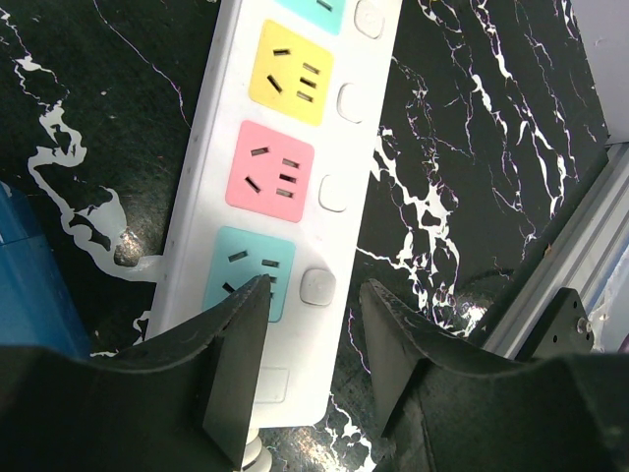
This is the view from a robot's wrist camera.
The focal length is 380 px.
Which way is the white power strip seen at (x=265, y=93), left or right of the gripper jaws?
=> left
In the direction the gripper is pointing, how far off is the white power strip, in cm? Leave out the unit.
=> 5.9
